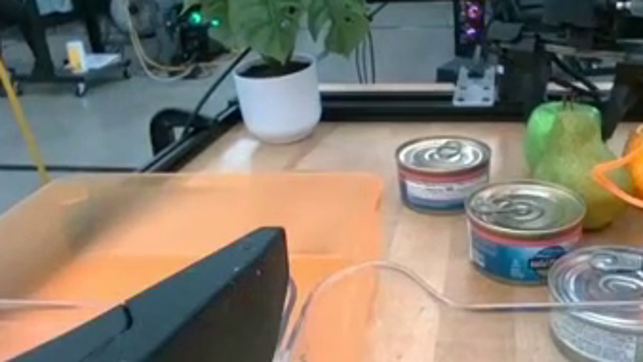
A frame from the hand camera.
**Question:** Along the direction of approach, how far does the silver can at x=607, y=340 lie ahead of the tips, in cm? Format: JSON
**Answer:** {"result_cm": 17.5}

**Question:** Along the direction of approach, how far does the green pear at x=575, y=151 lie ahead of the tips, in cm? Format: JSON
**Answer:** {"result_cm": 34.4}

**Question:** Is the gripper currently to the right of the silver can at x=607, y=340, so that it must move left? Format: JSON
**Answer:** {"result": false}

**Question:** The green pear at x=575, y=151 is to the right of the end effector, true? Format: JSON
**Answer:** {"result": true}

